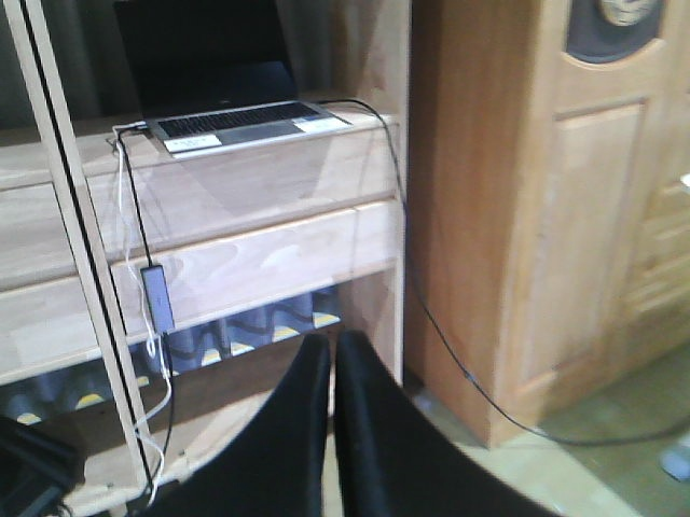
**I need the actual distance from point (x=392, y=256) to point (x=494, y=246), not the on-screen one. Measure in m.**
Roughly 0.203 m

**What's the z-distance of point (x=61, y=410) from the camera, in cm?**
Roughly 120.9 cm

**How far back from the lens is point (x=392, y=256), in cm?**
Roughly 111.4 cm

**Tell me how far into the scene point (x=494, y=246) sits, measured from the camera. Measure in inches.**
Roughly 41.8 in

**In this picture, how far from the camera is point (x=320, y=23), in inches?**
Roughly 49.3 in

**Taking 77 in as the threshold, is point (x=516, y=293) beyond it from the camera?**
Nope

